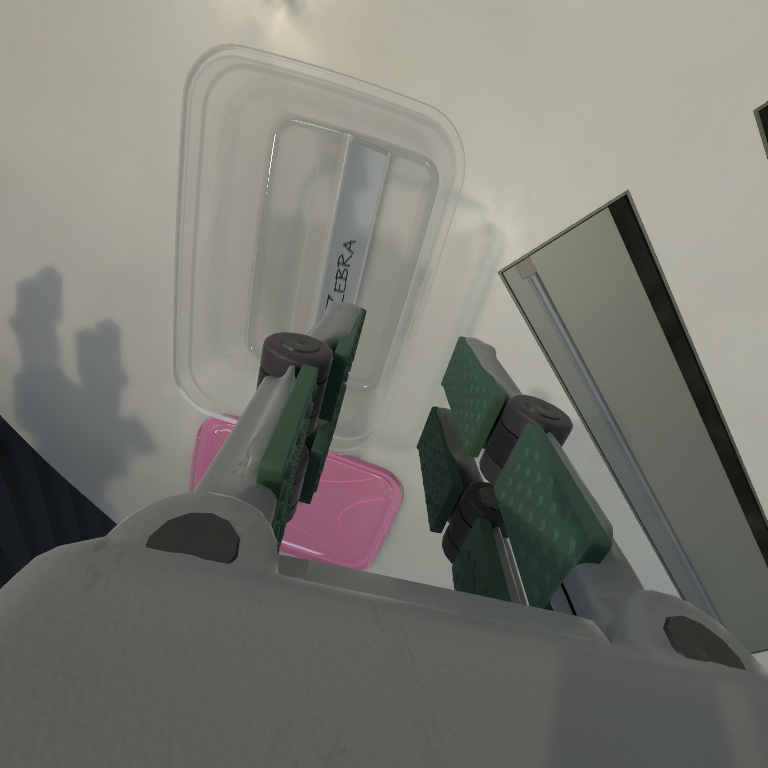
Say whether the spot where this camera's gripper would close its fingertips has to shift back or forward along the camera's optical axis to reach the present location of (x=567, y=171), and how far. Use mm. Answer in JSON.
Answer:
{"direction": "forward", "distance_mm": 123}

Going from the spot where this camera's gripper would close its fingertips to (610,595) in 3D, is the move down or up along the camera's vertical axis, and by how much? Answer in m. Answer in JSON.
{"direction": "down", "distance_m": 0.023}

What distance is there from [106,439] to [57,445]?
0.063 metres

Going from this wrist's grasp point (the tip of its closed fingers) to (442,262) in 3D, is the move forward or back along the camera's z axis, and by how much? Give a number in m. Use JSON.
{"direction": "forward", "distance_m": 0.156}

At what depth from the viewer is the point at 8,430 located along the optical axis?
1.628ft

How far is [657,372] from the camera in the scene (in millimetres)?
300

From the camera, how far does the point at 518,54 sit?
230 mm

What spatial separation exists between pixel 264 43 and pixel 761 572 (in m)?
0.613

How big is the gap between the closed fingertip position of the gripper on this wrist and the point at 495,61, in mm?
240

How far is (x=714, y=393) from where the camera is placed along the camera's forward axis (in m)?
0.302

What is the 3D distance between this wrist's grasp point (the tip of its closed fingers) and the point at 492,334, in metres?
0.199

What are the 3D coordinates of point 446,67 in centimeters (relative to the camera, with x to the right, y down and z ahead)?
(3.9, -19.8, 23.7)

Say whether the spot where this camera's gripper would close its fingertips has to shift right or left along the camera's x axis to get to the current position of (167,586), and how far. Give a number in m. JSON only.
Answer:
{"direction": "left", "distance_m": 0.021}

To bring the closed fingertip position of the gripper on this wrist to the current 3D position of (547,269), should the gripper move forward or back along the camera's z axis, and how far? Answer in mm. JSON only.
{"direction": "forward", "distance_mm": 149}

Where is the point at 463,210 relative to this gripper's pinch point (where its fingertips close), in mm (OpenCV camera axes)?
(53, -131, 140)

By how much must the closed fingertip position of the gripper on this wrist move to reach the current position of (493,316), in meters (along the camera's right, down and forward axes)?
(0.083, -0.060, 0.168)

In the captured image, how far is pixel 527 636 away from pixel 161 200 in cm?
35.4

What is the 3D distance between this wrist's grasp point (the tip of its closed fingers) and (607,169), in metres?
0.239

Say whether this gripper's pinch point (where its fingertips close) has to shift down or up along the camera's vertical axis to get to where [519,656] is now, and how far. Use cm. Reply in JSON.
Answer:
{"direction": "down", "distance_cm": 1.7}

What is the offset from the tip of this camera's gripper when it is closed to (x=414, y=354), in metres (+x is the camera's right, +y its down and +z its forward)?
(0.022, -0.032, 0.189)
